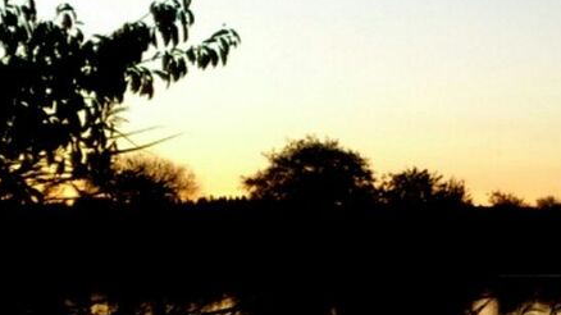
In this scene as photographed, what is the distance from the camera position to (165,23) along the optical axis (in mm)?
9423

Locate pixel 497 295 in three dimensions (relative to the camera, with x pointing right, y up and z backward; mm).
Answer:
(1763, -1121, -8181)

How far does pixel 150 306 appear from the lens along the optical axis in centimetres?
871

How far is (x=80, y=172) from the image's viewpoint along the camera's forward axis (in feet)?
26.2

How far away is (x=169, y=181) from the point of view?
948cm

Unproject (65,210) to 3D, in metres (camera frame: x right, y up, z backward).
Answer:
(-1.61, -0.40, -7.92)

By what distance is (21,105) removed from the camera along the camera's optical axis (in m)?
8.26

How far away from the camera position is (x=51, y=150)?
802 cm

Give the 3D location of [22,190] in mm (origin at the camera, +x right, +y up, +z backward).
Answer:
(-1856, -237, -7637)

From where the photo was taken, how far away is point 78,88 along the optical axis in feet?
28.8

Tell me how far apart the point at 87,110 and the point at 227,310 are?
2002 millimetres

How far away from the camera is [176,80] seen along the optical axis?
31.4 ft

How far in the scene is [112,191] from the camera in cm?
813
